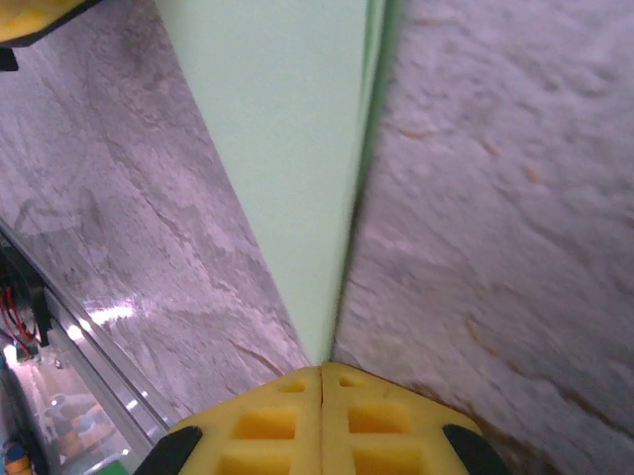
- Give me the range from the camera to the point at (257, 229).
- The point at (257, 229) sits about 99 mm away.
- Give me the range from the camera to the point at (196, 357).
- The point at (196, 357) sits about 144 mm away.
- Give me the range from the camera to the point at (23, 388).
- The point at (23, 388) sits about 569 mm away.
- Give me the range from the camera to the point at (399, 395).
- The point at (399, 395) sits about 74 mm away.
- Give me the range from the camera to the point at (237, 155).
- The point at (237, 155) sits about 97 mm away.
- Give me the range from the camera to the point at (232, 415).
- The point at (232, 415) sits about 69 mm away.
